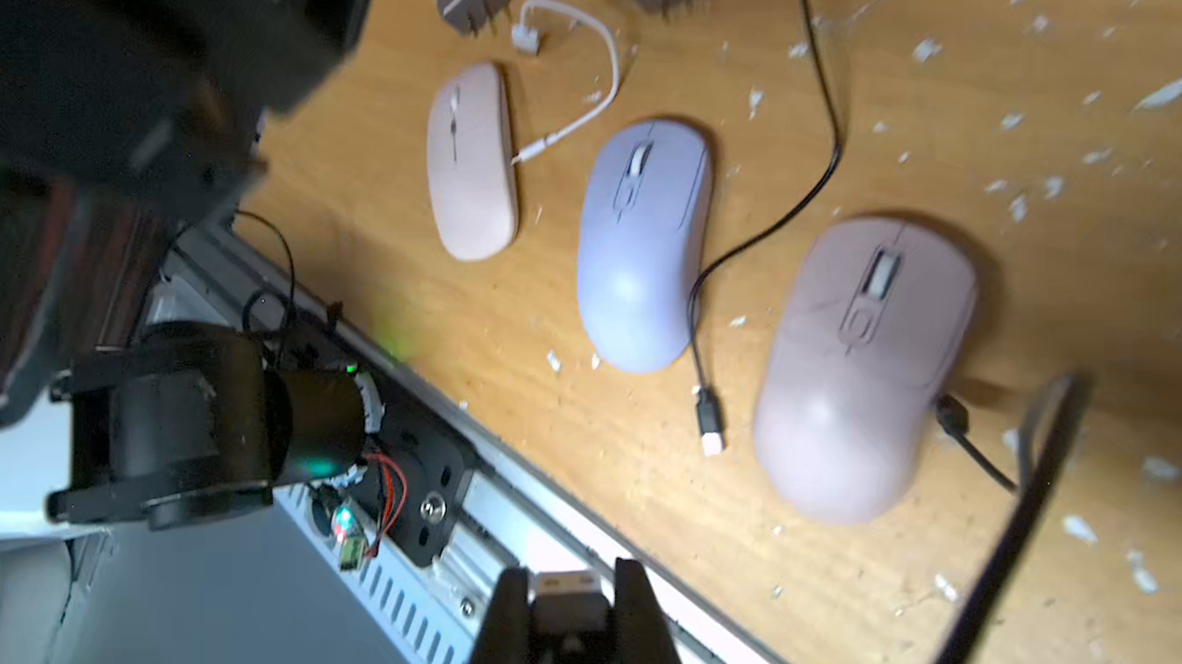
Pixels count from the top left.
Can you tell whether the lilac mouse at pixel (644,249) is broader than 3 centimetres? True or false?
True
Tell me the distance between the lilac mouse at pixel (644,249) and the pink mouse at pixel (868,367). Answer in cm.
Approx. 10 centimetres
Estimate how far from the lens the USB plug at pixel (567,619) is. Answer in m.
Approx. 0.08 metres
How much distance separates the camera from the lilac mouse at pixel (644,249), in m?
Approx. 0.26 metres
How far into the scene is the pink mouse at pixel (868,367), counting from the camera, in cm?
Approx. 20 centimetres
